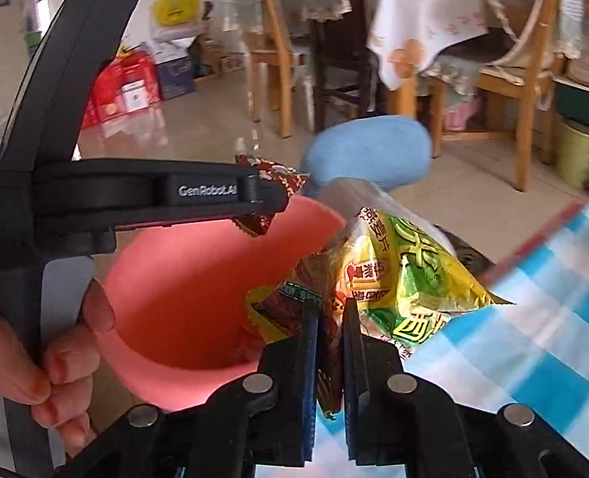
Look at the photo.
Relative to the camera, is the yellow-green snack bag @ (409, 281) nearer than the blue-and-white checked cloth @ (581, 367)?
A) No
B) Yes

B

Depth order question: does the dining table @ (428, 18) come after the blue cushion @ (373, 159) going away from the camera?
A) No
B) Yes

B

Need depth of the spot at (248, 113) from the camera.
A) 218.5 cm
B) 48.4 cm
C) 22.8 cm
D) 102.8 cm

A

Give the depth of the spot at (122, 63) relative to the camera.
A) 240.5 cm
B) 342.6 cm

A

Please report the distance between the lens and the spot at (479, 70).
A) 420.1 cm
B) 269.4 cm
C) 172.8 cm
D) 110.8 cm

D

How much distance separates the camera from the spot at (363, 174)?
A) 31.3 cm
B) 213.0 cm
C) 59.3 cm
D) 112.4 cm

C

